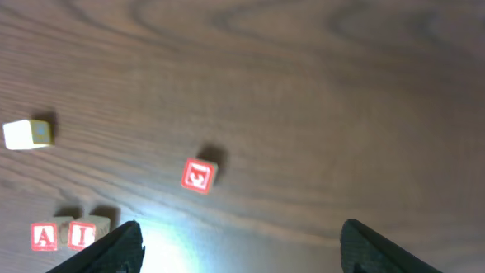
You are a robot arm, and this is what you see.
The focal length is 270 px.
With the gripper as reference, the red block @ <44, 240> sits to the left.
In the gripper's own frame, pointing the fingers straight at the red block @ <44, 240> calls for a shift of 0.218 m left and 0.151 m down.
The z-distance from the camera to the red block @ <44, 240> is 0.298 m.
